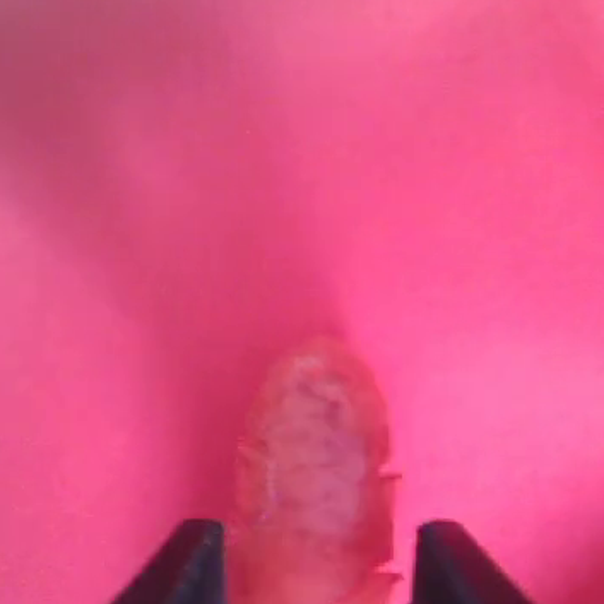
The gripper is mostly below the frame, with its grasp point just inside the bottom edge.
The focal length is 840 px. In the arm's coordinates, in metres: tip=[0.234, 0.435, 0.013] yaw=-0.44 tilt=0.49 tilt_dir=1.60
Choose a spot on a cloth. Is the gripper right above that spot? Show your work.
Cloth: pixel (594, 228)
Spot straight below the gripper: (361, 551)
Offset right in the image ≈ 0.040 m
Offset up in the image ≈ 0.058 m
Image right, in the arm's axes = (cos(yaw), sin(yaw)) = (cos(-0.44), sin(-0.44)) = (0.905, -0.426)
Image up, in the arm's axes = (-sin(yaw), cos(yaw)) = (0.426, 0.905)
Move = offset right × image right + offset up × image up = 0.040 × (0.905, -0.426) + 0.058 × (0.426, 0.905) = (0.061, 0.035) m
Target = tip + move = (0.234, 0.435) + (0.061, 0.035) = (0.295, 0.470) m
Length of the move = √(0.061² + 0.035²) = 0.070 m
Lined up (within 0.02 m)? 0.070 ≥ 0.02, so no
